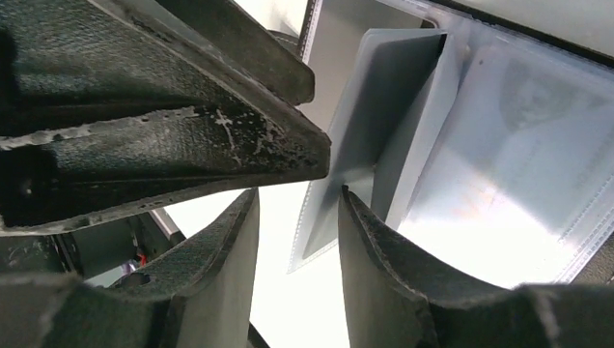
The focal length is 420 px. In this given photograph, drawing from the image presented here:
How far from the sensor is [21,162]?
9.7 cm

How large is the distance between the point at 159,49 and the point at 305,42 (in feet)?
0.412

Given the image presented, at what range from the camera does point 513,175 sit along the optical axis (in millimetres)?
153

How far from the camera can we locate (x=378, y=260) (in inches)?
3.36

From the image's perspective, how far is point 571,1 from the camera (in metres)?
0.126

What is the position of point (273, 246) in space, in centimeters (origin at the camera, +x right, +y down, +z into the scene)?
(-2.2, 4.7, 27.5)

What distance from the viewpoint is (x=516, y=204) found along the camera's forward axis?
155mm

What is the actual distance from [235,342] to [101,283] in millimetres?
340

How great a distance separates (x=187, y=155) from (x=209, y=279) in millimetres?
42

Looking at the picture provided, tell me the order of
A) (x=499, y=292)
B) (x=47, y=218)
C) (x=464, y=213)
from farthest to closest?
(x=464, y=213) → (x=47, y=218) → (x=499, y=292)

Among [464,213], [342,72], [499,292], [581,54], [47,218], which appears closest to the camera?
[499,292]

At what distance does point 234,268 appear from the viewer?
0.299 ft

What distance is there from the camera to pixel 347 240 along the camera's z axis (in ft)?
0.390

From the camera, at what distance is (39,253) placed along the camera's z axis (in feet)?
1.113

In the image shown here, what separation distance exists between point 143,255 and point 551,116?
0.373 metres

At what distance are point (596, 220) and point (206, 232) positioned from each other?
4.94 inches

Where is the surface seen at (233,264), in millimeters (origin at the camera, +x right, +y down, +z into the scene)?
(-16, 19, 89)

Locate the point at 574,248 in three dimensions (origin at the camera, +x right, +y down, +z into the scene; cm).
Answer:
(9.3, 2.6, 14.6)

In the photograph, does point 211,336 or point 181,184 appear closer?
point 211,336

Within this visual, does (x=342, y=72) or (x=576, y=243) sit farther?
(x=342, y=72)

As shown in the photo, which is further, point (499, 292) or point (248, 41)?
point (248, 41)

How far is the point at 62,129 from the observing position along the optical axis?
9.0 centimetres

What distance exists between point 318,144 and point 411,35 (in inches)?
1.98
